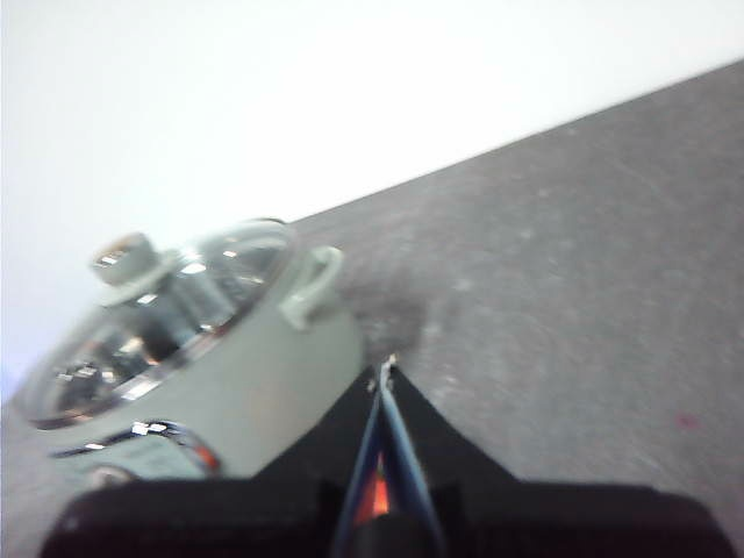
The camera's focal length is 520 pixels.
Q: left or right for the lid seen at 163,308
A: For alignment with the lid seen at 163,308, the direction of travel is left.
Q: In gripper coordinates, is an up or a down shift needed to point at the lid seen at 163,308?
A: In the gripper frame, the vertical direction toward the lid seen at 163,308 is down.
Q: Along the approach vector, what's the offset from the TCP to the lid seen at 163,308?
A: The remaining forward travel before the fingers are even with the lid seen at 163,308 is 27.4 centimetres.
